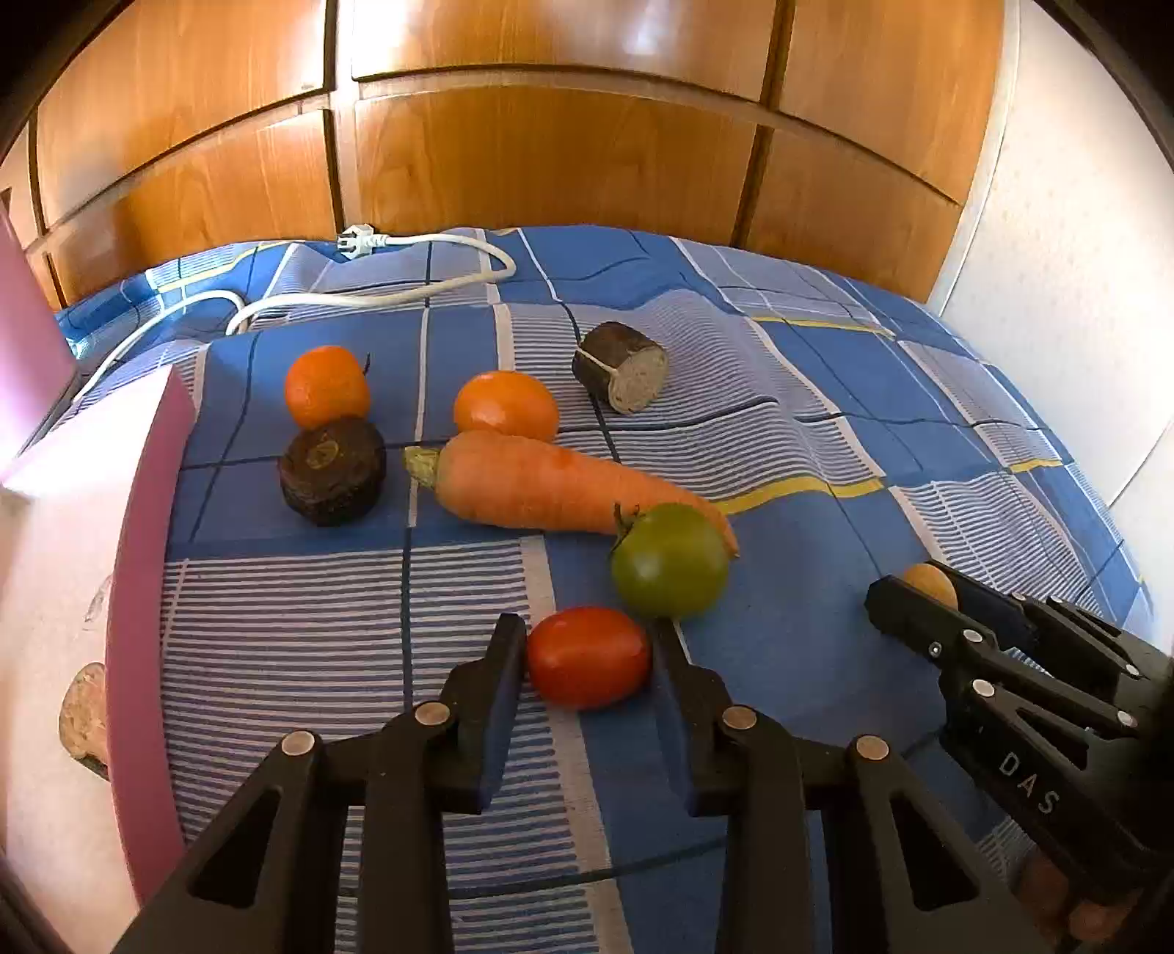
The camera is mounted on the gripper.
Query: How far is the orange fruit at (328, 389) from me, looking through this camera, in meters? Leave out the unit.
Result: 0.147
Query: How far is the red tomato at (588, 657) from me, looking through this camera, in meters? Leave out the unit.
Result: 0.102
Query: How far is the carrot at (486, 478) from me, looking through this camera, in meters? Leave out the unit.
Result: 0.131
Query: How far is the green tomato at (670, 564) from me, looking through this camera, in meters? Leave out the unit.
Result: 0.113
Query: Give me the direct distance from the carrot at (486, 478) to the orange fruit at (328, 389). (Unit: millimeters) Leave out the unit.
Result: 79
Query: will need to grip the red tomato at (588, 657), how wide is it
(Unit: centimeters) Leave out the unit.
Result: 2.9
